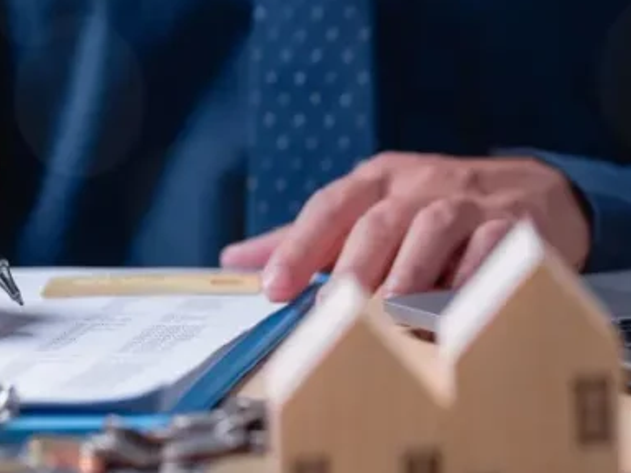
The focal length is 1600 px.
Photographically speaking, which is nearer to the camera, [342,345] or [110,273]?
[342,345]

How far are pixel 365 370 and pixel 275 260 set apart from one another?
19.0 inches

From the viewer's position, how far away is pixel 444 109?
144 cm

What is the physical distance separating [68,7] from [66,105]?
9 centimetres

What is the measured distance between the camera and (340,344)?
0.44 meters

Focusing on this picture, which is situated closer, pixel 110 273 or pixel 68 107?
pixel 110 273

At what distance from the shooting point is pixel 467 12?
1441 mm

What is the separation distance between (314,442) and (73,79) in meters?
1.06

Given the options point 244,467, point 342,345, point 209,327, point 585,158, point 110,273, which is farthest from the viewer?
point 585,158

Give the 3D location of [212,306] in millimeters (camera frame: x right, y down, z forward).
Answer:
(-57, 39, 888)

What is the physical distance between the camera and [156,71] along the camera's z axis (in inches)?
56.3

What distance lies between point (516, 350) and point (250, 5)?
0.98m

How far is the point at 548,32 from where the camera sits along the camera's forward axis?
1.47 m

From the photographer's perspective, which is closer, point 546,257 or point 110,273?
point 546,257

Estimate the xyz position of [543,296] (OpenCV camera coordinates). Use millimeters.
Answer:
(63, 16, 452)

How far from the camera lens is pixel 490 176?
110 cm

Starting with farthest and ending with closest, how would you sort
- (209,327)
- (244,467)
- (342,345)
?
(209,327) → (244,467) → (342,345)

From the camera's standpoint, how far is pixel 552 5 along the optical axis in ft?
4.83

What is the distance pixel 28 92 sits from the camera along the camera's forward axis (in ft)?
4.89

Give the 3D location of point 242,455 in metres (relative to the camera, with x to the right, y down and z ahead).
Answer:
(-0.03, 0.08, 0.56)

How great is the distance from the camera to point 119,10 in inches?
55.6

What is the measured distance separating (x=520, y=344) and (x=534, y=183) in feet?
2.27

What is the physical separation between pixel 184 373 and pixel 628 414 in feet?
0.61
